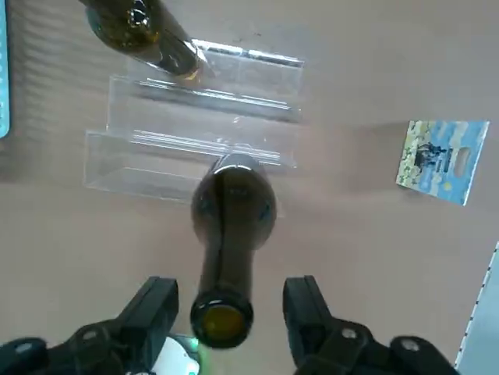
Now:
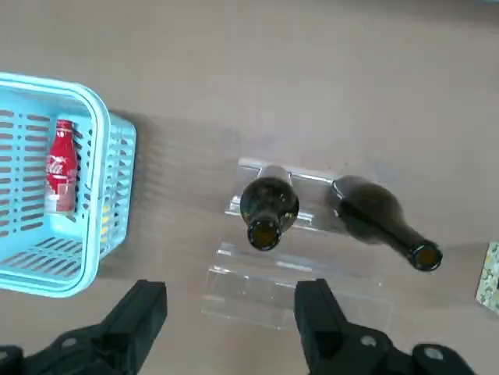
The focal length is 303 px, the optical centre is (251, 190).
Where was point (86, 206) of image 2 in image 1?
out of view
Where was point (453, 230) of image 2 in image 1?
[373, 108]
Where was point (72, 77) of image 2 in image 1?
out of view
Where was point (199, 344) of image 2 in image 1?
[109, 251]
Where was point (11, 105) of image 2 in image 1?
out of view
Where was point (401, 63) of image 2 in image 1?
out of view
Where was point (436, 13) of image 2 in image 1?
out of view
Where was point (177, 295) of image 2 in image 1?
[78, 196]
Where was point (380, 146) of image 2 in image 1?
[294, 11]
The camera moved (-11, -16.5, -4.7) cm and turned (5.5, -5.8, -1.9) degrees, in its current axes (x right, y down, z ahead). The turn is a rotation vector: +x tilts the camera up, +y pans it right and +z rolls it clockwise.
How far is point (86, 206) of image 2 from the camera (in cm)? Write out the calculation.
In image 1: out of view, so can't triangulate
Depth by eye ≈ 62.2 cm
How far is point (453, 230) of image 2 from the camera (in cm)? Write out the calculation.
In image 1: (373, 108)
Lens distortion: small
With the camera's turn undone = (373, 108) rotated by (-5.5, 5.8, 1.9) degrees = (410, 140)
Disparity in y = 140 − 230 = -90 px
Pixels from centre = 140 − 190 = -50 px
Depth = (focal length × move down − pixels from centre × move ahead) / disparity = (303 × (-16.5) − (-50) × (-4.7)) / (-90) = (-4999.5 − 235) / (-90) = -5234.5 / (-90) = 58.2 cm
